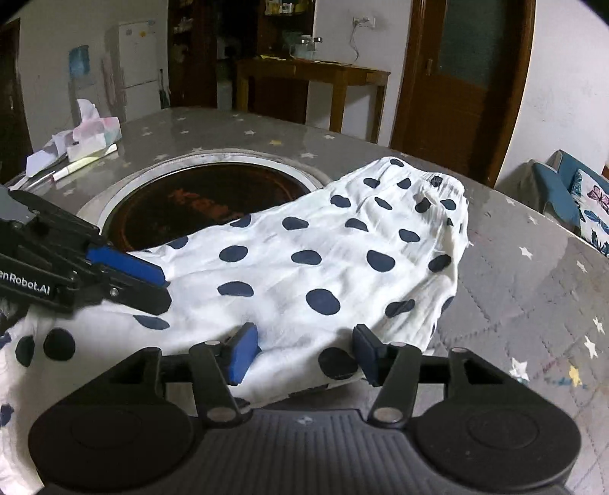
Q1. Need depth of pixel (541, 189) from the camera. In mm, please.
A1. approximately 972 millimetres

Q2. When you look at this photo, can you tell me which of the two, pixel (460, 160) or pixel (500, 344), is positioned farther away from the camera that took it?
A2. pixel (460, 160)

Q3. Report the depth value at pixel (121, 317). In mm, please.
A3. approximately 157 millimetres

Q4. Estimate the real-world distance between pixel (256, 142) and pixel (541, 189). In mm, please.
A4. approximately 1351 millimetres

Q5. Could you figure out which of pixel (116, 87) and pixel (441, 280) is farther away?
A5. pixel (116, 87)

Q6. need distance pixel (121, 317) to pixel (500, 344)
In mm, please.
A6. approximately 278 millimetres

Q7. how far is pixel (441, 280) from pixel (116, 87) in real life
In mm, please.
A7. approximately 3740 millimetres

